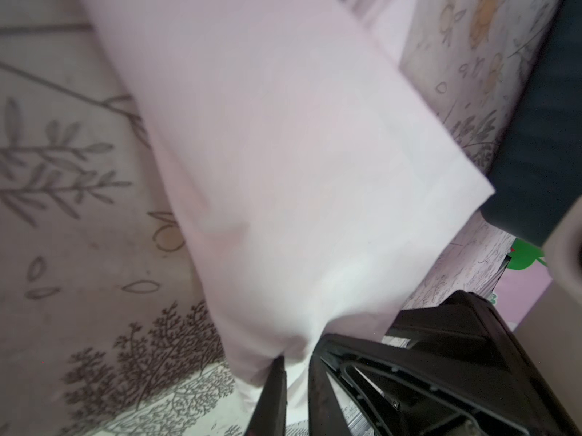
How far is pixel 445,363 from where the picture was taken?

About 10 centimeters

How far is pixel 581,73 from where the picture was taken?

About 13 centimeters

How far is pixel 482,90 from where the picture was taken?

About 13 centimeters

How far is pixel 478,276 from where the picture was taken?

About 35 centimeters

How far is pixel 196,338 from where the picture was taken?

About 8 centimeters

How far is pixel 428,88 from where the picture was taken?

About 10 centimeters

